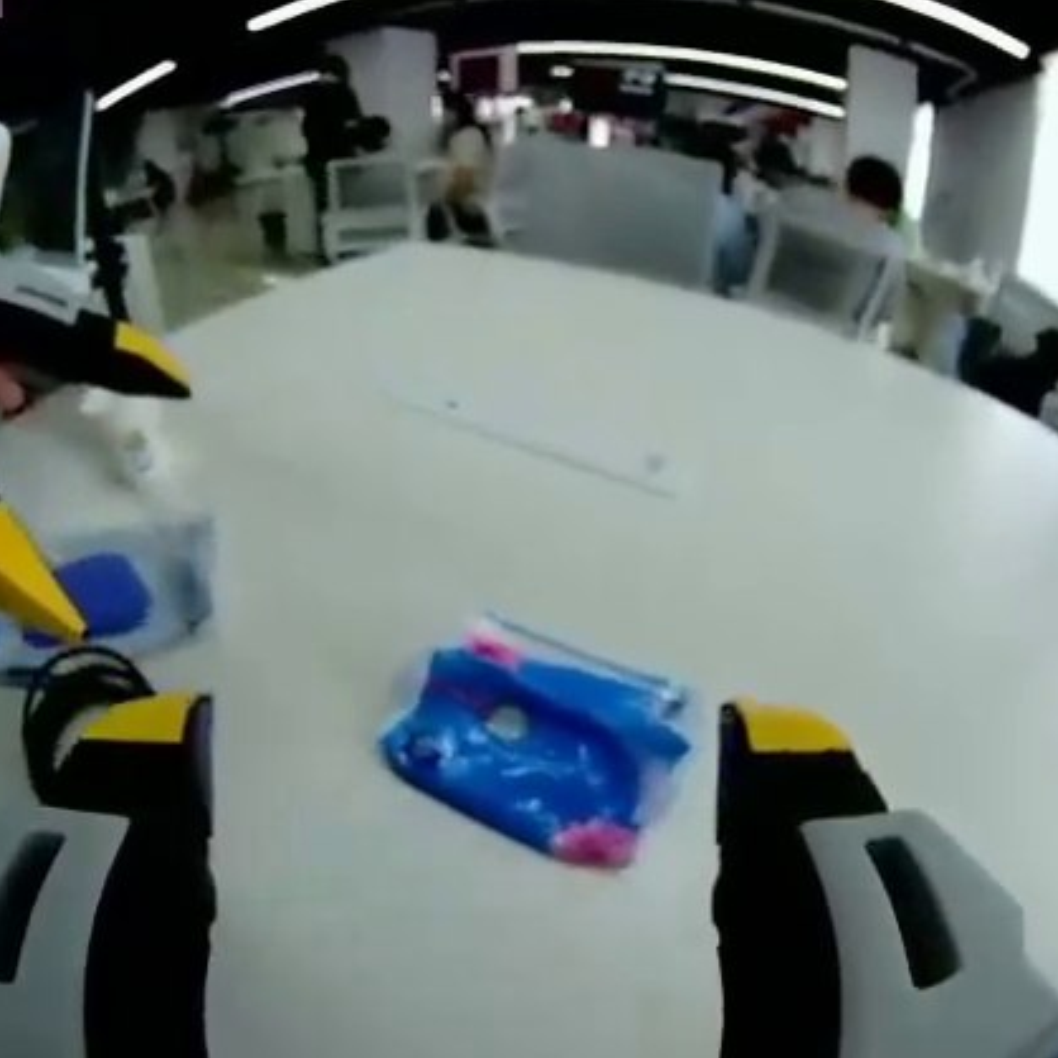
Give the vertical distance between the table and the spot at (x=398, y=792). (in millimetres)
0 mm
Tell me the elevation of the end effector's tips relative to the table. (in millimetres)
131 mm
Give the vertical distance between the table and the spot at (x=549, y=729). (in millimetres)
19 mm
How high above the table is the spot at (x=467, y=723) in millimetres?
17 mm
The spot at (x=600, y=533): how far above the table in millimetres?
0 mm
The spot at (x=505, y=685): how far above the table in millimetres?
31 mm
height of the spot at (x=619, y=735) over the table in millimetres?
28 mm
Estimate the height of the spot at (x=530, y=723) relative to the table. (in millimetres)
19 mm
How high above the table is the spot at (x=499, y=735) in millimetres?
16 mm
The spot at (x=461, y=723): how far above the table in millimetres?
16 mm
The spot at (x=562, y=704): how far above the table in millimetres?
30 mm
